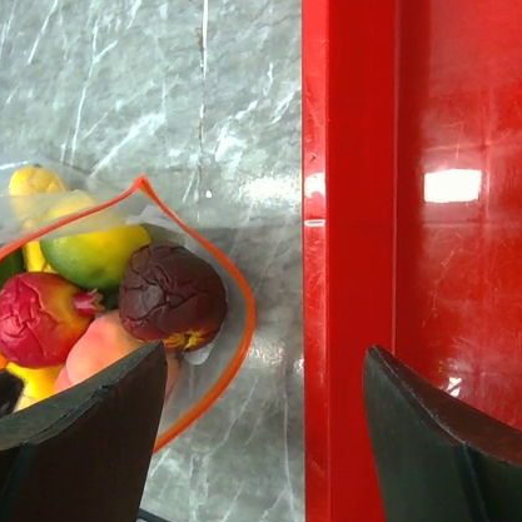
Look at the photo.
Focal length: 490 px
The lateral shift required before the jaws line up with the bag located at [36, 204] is 0.171 meters to the left.
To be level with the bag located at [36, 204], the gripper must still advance 0.194 meters.
